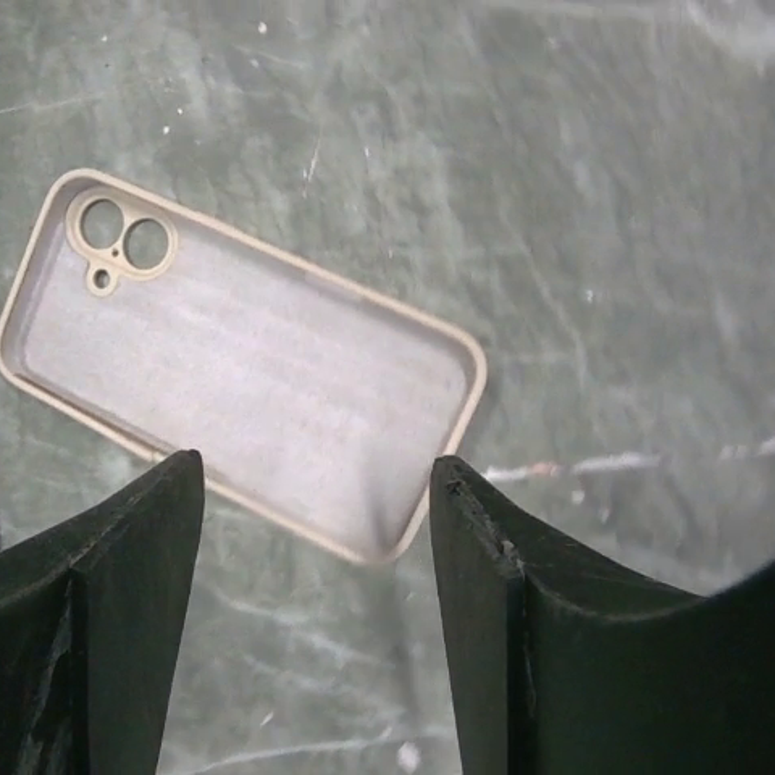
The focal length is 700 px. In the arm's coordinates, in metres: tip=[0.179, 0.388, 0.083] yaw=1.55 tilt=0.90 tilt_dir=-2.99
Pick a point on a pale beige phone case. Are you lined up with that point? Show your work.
Pale beige phone case: at (213, 351)
Where the gripper would land if lowered straight down: (373, 447)
Offset right in the image ≈ -0.052 m
Offset up in the image ≈ 0.030 m
Image right, in the arm's axes = (cos(yaw), sin(yaw)) = (cos(1.55), sin(1.55)) = (0.021, 1.000)
Image up, in the arm's axes = (-sin(yaw), cos(yaw)) = (-1.000, 0.021)
Move = offset right · image right + offset up · image up = -0.052 · (0.021, 1.000) + 0.030 · (-1.000, 0.021) = (-0.031, -0.051) m
New position = tip + move = (0.179, 0.388) + (-0.031, -0.051) = (0.148, 0.337) m
Length of the move = √((-0.031)² + (-0.051)²) = 0.060 m
Lined up (within 0.02 m)? 0.060 ≥ 0.02, so no
